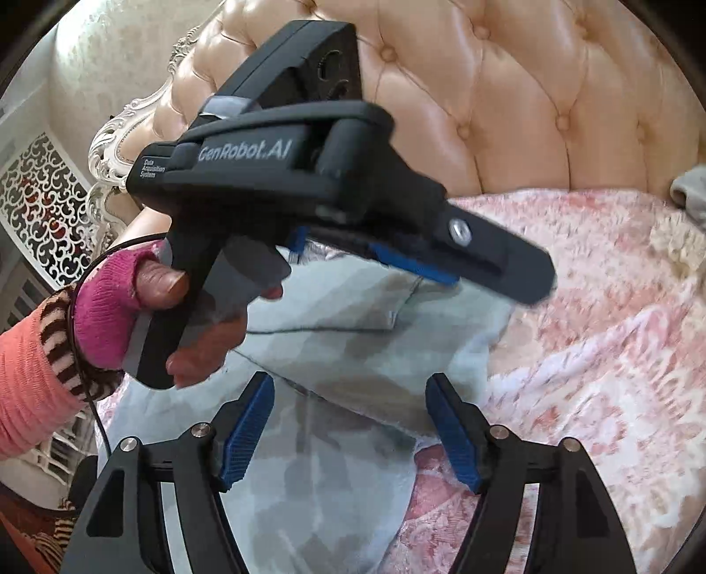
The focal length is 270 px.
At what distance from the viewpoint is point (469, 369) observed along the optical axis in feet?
0.448

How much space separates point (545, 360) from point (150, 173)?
204mm

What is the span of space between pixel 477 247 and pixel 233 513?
0.667 ft

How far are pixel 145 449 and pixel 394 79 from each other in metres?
0.397

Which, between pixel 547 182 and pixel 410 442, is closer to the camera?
pixel 410 442

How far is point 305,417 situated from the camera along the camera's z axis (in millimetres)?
156

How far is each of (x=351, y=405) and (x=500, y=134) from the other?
0.329 meters

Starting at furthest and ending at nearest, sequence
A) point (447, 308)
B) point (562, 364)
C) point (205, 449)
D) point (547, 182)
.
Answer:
1. point (547, 182)
2. point (447, 308)
3. point (562, 364)
4. point (205, 449)

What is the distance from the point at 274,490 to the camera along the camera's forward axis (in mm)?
130

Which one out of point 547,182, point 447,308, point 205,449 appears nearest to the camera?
point 205,449

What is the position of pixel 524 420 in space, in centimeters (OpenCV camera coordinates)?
(8.7, 5.8, 10.6)

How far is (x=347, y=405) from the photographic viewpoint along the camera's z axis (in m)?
0.148

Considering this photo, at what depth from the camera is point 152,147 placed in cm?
6.9

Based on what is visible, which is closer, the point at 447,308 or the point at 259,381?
the point at 259,381

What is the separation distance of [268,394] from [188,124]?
0.653 m

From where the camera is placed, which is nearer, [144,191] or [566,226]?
[144,191]

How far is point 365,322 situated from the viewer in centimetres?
19.0

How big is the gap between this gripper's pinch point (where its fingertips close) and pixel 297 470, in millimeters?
66

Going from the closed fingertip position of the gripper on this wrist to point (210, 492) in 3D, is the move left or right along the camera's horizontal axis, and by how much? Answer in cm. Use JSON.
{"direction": "left", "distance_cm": 3.6}

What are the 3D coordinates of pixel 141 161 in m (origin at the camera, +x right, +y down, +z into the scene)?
(-0.079, -0.054, 0.069)

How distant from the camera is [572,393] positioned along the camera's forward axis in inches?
3.90

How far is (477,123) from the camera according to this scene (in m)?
0.247

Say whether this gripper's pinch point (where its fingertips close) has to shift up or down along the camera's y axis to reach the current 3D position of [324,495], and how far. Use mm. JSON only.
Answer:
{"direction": "down", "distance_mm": 62}

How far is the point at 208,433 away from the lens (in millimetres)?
71

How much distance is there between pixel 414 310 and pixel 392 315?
0.016m

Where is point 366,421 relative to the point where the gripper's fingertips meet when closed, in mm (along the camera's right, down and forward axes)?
(8, 27, 7)

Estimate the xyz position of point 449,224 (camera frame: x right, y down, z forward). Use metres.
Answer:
(0.022, -0.018, 0.057)
